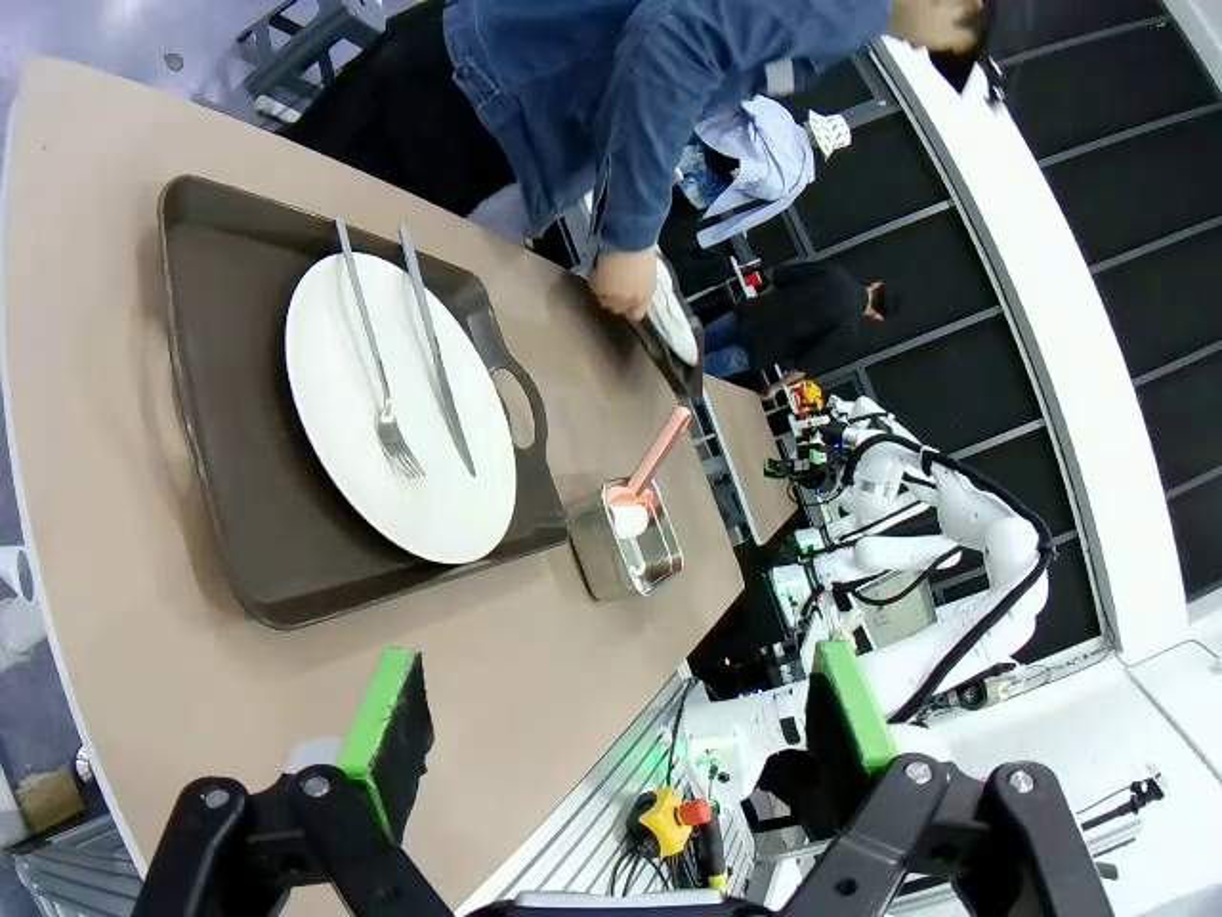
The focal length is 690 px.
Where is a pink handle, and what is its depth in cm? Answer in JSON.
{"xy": [663, 447], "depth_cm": 75.4}
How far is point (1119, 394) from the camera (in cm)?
385.5
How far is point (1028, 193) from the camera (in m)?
3.982
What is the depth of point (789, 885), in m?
1.204
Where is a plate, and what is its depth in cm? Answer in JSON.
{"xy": [447, 516], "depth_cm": 51.1}
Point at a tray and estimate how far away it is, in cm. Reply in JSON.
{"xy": [308, 562], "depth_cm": 38.9}
